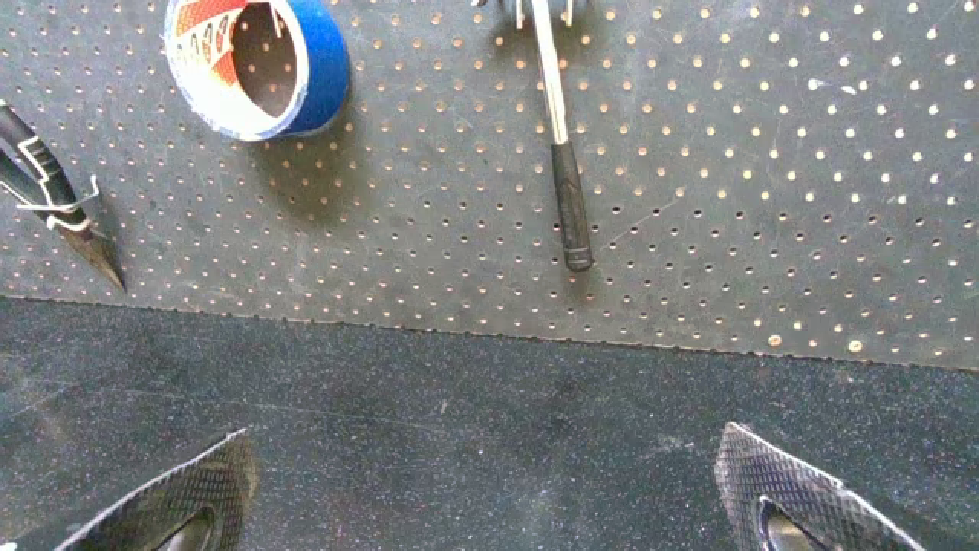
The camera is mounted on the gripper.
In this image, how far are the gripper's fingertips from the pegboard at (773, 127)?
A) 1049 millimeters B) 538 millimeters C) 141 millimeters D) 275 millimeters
D
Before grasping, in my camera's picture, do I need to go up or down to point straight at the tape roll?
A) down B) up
B
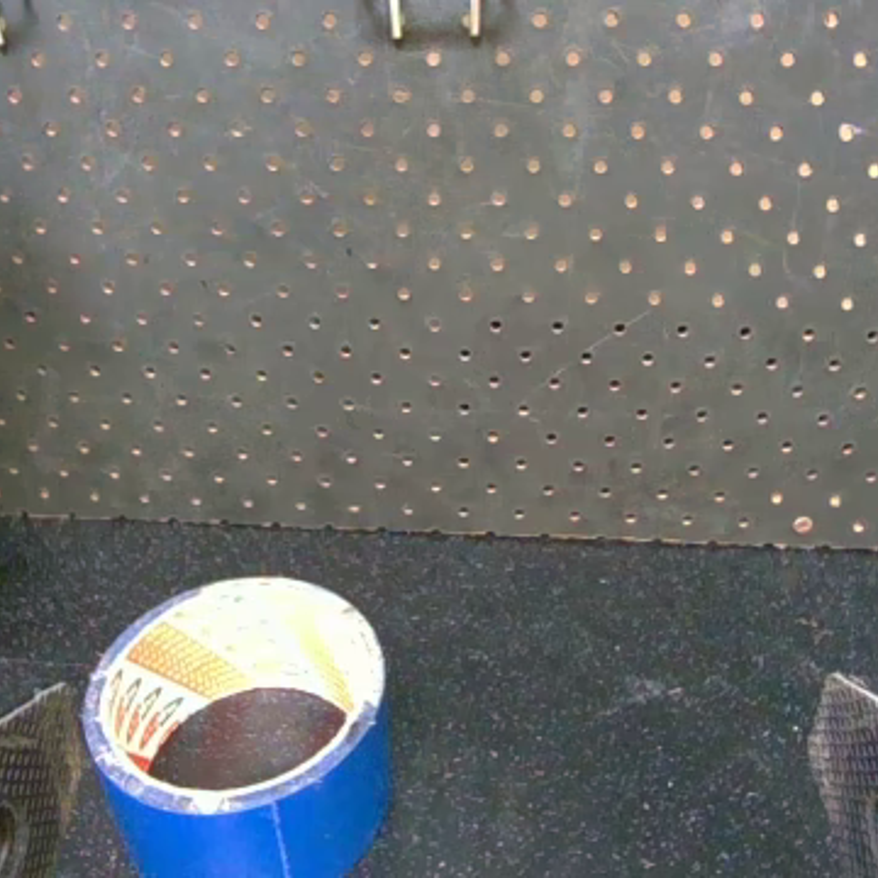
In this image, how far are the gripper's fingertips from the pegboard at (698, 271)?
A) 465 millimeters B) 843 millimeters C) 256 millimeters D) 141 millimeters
C
